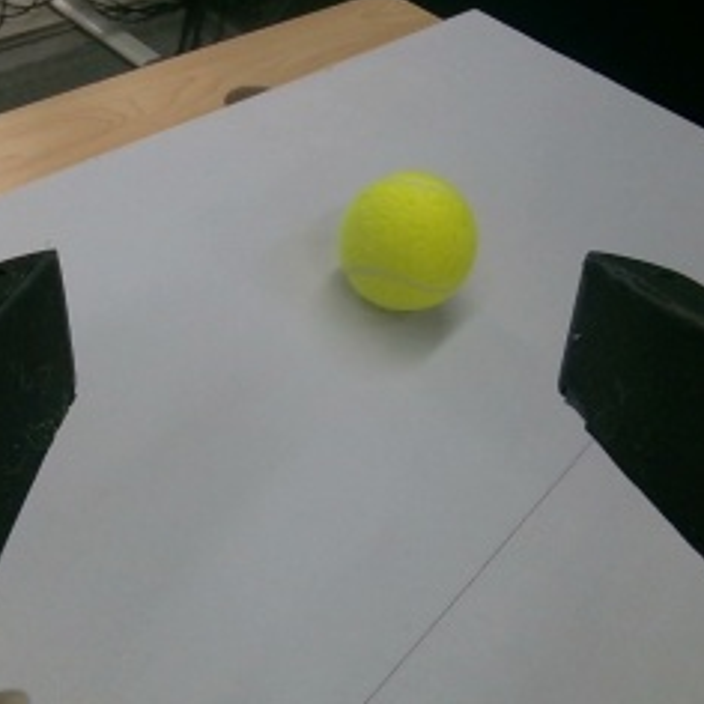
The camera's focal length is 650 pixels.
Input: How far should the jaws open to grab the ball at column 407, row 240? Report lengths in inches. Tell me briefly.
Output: The physical width of the ball at column 407, row 240 comes out to 2.4 in.
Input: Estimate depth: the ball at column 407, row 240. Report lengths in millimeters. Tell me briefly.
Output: The ball at column 407, row 240 sits 285 mm from the camera.
